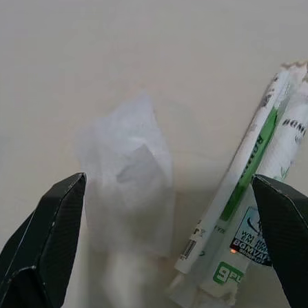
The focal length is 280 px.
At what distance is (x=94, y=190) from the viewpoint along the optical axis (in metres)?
0.149

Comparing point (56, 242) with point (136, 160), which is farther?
point (136, 160)

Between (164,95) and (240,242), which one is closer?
(240,242)

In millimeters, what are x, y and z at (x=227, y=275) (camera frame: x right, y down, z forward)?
(31, 52, 122)

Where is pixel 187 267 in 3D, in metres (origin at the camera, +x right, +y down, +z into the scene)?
(0.015, 0.052, 0.129)

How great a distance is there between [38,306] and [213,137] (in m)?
0.121

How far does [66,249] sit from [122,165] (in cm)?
7.5

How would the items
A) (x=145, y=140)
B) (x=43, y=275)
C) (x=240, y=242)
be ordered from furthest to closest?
(x=145, y=140)
(x=240, y=242)
(x=43, y=275)

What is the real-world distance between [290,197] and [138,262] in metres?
0.080

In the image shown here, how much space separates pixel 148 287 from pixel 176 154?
2.68 inches

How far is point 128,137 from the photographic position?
6.31 inches

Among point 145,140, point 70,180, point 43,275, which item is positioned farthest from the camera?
point 145,140

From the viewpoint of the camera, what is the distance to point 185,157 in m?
0.154

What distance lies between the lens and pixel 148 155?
0.153m

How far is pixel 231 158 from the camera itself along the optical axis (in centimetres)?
15.4

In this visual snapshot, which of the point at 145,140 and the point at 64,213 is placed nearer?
the point at 64,213

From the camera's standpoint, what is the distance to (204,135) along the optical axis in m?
0.161

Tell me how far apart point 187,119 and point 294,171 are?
0.210 ft

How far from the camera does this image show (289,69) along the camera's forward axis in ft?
0.574

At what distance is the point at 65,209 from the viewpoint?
0.082 m

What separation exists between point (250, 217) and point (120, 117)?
9.2 cm

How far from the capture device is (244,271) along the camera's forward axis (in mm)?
120

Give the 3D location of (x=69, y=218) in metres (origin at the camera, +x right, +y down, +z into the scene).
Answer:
(-0.026, 0.020, 0.085)
